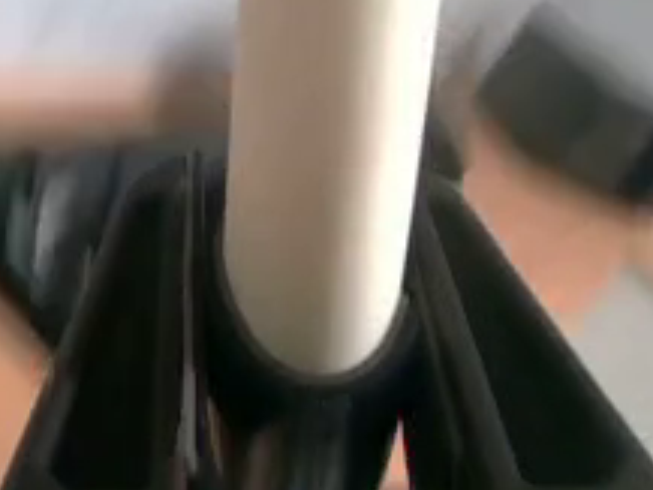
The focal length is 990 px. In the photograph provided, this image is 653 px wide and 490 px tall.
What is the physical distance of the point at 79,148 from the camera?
3.164ft

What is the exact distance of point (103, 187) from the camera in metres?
0.93

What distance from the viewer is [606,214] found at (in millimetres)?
1549

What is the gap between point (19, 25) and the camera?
0.95 meters

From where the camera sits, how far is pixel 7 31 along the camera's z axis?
95.0 centimetres

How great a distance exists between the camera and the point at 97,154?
38.49 inches

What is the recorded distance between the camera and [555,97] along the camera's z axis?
1.53 metres

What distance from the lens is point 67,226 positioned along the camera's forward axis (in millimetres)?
843

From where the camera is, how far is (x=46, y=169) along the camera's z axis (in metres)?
0.90
